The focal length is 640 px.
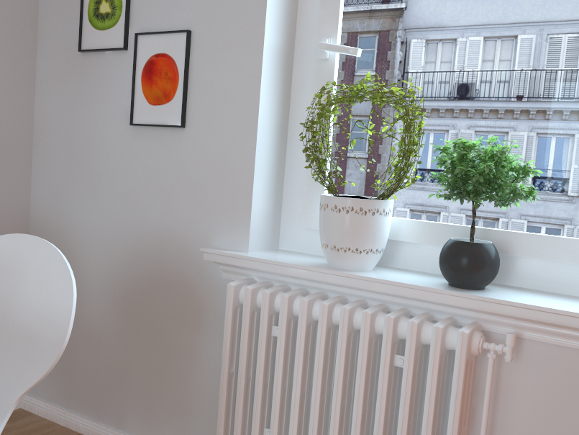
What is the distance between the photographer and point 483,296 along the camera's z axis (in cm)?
159

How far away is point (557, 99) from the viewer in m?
1.71

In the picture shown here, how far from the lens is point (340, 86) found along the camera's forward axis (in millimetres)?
2038

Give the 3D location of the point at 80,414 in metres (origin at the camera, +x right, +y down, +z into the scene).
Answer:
(-0.82, 0.77, 2.46)

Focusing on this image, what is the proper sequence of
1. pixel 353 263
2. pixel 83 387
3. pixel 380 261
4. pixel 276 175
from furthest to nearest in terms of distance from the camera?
pixel 83 387 → pixel 276 175 → pixel 380 261 → pixel 353 263

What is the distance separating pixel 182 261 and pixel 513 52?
1220mm

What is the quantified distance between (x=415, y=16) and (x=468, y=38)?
0.59ft

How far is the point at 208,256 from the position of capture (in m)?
2.04

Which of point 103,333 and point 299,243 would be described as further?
point 103,333

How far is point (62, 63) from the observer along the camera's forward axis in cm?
246

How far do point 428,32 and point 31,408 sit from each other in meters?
2.10

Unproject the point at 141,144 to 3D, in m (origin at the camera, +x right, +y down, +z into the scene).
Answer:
(-0.53, -0.26, 2.26)

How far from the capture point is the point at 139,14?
2248 mm

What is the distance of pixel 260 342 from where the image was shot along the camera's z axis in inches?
72.8

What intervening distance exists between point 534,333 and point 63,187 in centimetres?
178

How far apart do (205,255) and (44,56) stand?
114cm

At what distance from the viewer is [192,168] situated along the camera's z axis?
214 cm

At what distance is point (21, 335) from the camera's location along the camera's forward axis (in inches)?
58.3

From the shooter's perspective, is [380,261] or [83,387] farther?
[83,387]

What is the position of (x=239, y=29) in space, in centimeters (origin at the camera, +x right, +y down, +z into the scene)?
(-16, -59, 203)

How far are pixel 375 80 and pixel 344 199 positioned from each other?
0.43 meters

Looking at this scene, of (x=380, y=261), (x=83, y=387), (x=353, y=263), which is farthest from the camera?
(x=83, y=387)

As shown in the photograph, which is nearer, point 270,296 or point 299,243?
point 270,296
